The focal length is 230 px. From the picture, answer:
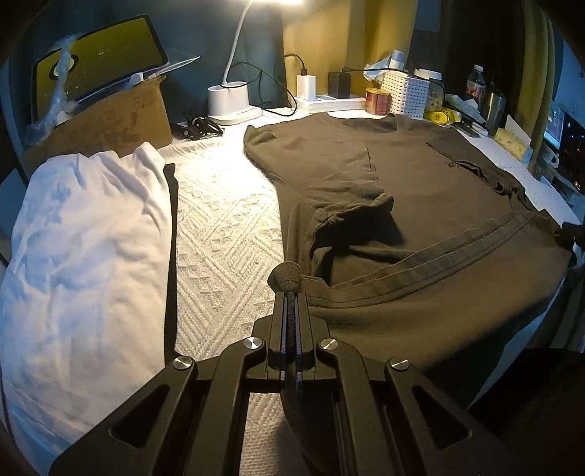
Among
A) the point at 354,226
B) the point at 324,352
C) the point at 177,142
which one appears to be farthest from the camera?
the point at 177,142

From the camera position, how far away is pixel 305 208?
19.7 centimetres

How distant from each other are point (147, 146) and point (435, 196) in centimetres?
37.3

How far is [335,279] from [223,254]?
91 mm

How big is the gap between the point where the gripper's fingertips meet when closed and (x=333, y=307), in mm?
29

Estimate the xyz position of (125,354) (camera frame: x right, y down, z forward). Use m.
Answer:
(-0.105, 0.071, 0.101)

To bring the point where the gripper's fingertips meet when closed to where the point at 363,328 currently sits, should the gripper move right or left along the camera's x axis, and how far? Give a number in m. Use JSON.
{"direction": "right", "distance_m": 0.047}

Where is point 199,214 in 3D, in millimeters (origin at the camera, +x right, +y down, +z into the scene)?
(-91, -28, 211)

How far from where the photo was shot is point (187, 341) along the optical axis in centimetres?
13.0

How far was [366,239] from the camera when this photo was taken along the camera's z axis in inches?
7.25

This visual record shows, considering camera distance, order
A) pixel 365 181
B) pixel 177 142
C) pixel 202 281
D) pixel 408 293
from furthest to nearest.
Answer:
1. pixel 177 142
2. pixel 365 181
3. pixel 202 281
4. pixel 408 293

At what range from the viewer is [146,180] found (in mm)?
212

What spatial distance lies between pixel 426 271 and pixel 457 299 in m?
0.035

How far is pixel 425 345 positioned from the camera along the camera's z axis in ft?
0.365

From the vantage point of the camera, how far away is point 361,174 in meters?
0.252

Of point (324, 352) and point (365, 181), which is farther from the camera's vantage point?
point (365, 181)

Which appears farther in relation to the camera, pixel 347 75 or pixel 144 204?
pixel 347 75

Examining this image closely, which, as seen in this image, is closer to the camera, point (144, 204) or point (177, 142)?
point (144, 204)

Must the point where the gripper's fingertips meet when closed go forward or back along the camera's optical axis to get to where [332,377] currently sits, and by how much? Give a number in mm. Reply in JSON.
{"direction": "back", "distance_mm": 68}

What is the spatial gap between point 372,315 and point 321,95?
513 millimetres

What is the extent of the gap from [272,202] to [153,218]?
0.120 m

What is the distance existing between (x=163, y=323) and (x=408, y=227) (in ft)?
0.735

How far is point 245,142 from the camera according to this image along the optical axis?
29.2 centimetres

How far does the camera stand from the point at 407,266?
0.520 ft

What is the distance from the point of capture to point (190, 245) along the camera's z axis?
184 mm

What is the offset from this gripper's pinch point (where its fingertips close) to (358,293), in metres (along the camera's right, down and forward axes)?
(0.047, 0.001, 0.016)

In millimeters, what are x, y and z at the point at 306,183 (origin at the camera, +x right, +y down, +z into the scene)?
(17, -60, 228)
